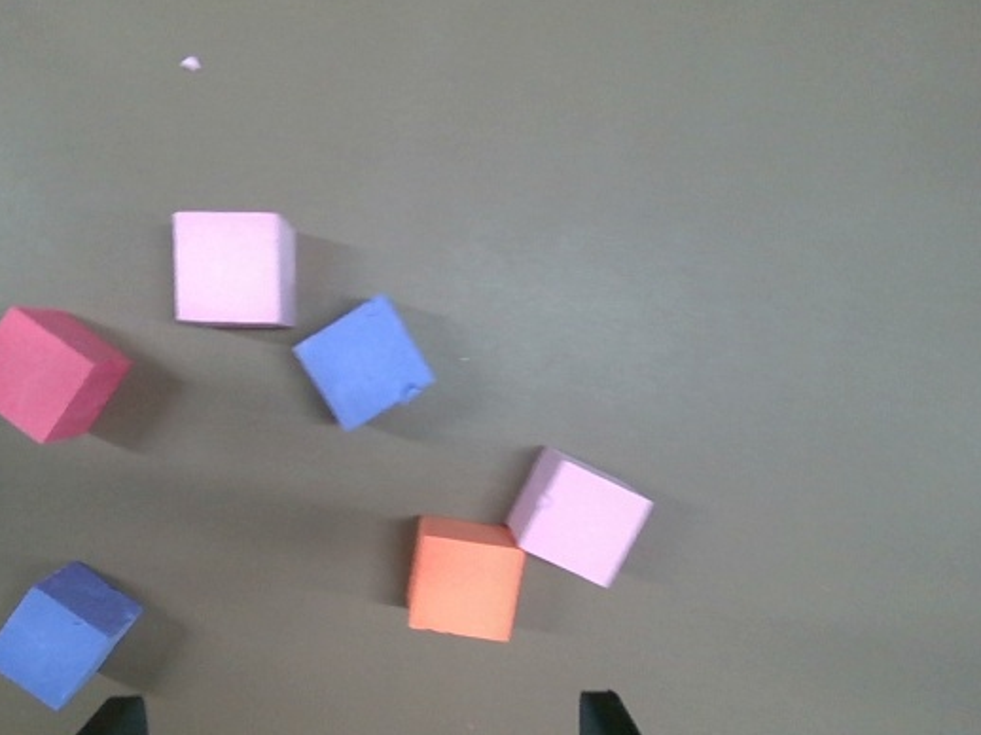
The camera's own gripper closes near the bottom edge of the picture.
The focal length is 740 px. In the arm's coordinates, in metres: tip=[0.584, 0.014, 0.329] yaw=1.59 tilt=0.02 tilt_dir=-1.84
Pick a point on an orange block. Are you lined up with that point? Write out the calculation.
Orange block: at (464, 576)
Where the gripper would land: (404, 469)
Gap right in the image ≈ 0.038 m
Gap up in the image ≈ -0.056 m
Image right, in the arm's axes = (cos(yaw), sin(yaw)) = (cos(1.59), sin(1.59)) = (-0.019, 1.000)
Image up, in the arm's axes = (-sin(yaw), cos(yaw)) = (-1.000, -0.019)
Move = gap right * image right + gap up * image up = 0.038 * (-0.019, 1.000) + (-0.056) * (-1.000, -0.019) = (0.055, 0.039) m
Target = tip + move = (0.584, 0.014) + (0.055, 0.039) = (0.639, 0.053) m
Distance to move = sqrt(0.055^2 + 0.039^2) = 0.067 m
Lined up (within 0.02 m)? 0.067 >= 0.02, so no
